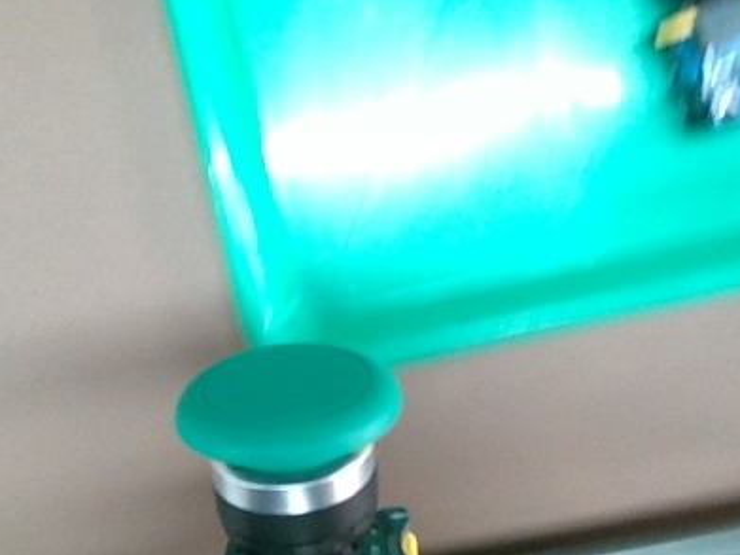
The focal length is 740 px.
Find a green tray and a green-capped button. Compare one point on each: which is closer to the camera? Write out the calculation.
Green tray: pixel (453, 160), depth ≈ 27.9 cm
Green-capped button: pixel (277, 410), depth ≈ 12.6 cm
Compare the depths: 12.6 < 27.9
Closer to the camera: green-capped button
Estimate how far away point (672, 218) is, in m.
0.284
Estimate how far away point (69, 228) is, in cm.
27.8
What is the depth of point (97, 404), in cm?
28.9
